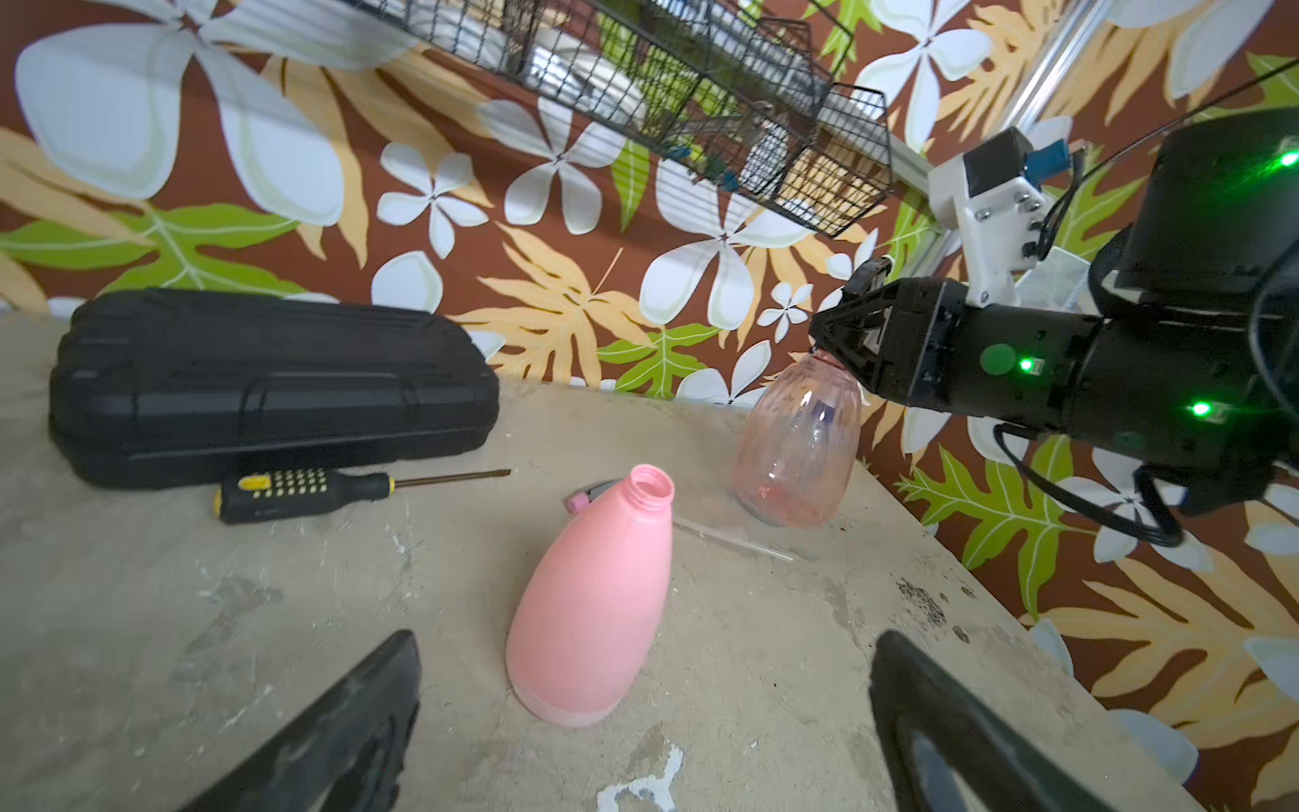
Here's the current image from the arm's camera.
Which side edge of the image, left or right, would the black case @ column 200, row 387 reach first if pushed sideways along the shortest route out?
A: right B: left
Answer:
B
Does the black case @ column 200, row 387 fall inside the left half of the frame?
A: no B: yes
Answer:
B
